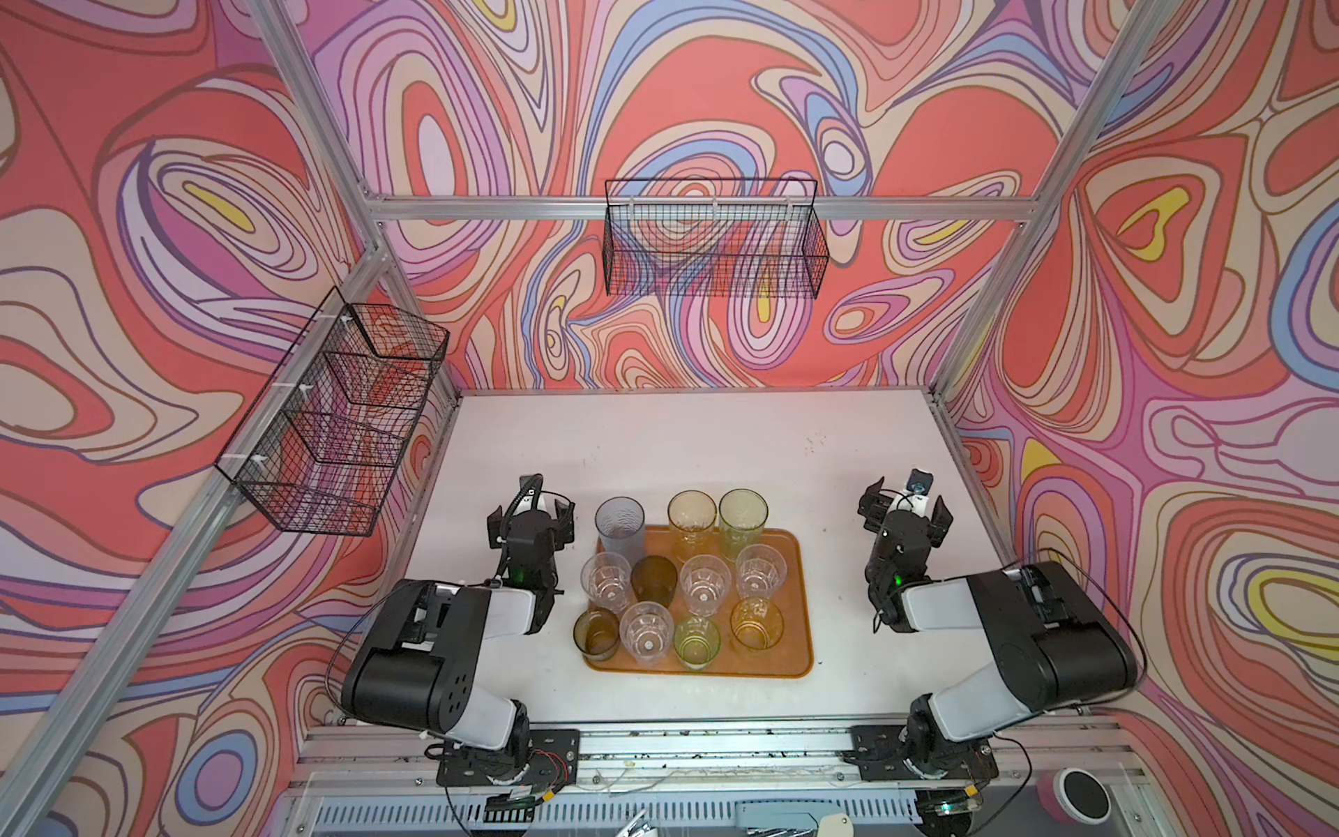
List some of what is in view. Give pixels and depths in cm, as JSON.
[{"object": "clear glass", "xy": [761, 570], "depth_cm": 91.6}, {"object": "tall olive textured glass", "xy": [654, 577], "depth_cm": 85.3}, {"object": "short amber textured glass", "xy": [596, 631], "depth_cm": 85.5}, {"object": "tall clear glass", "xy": [706, 583], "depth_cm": 91.4}, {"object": "pale green glass", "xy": [698, 642], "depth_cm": 85.5}, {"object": "clear faceted glass", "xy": [605, 580], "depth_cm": 91.3}]
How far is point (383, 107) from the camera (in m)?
0.800
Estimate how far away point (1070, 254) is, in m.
0.860
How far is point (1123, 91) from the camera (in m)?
0.760
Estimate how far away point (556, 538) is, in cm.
86.6
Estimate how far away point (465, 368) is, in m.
1.208
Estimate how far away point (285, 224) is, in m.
0.743
